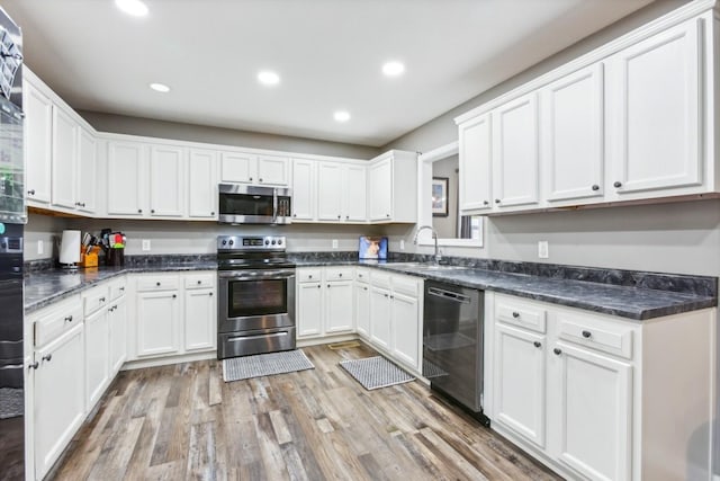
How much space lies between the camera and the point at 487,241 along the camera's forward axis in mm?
3039

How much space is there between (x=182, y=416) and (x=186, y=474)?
66 centimetres

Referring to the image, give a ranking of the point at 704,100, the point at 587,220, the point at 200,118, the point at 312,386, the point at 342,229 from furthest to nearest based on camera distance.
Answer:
1. the point at 342,229
2. the point at 200,118
3. the point at 312,386
4. the point at 587,220
5. the point at 704,100

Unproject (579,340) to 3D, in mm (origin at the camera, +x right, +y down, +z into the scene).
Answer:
(1036, 472, 1619)

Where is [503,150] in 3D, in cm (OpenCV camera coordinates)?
(104, -65, 249)

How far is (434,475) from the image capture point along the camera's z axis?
178 centimetres

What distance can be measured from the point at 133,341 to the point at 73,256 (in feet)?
3.03

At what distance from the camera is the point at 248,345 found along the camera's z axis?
3.53 meters

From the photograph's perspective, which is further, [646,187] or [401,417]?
[401,417]

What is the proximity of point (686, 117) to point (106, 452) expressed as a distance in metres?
3.43

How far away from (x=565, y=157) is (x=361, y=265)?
2.30 metres

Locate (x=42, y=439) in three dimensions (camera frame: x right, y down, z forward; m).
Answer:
(-1.47, 0.92, 1.59)

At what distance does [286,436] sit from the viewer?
2131 mm

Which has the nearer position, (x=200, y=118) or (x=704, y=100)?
(x=704, y=100)

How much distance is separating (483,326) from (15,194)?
92.5 inches

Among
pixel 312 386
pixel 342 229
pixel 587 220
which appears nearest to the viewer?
pixel 587 220

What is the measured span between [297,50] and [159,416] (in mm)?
2718

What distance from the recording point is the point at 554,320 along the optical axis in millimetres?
1755

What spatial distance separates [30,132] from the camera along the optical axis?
7.00ft

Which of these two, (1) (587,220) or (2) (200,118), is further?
(2) (200,118)

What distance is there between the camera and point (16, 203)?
1239 millimetres

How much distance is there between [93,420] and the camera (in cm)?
228

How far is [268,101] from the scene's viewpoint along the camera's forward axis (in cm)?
334
